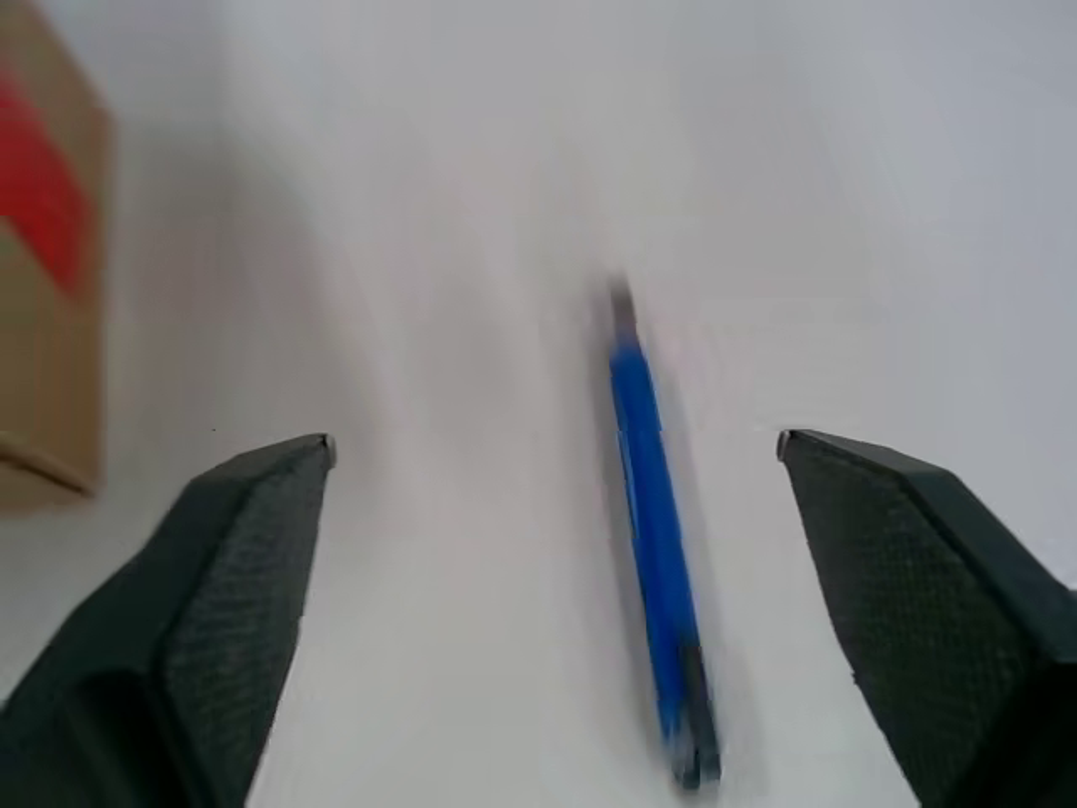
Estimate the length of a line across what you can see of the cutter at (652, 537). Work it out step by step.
Real size ≈ 1.3 cm
Endpoints: (632, 541), (680, 533)
Size in the image = √((680 - 632)² + (541 - 533)²) = 49 px
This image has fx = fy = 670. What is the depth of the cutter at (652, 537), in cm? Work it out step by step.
Depth = focal length · real size / size in the image = 670 · 1.3 / 49 = 17.8 cm
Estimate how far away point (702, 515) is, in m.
0.19
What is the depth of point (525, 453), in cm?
20.0
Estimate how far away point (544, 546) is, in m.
0.19
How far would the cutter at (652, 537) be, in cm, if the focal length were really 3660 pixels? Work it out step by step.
Depth = focal length · real size / size in the image = 3660 · 1.3 / 49 = 97.1 cm
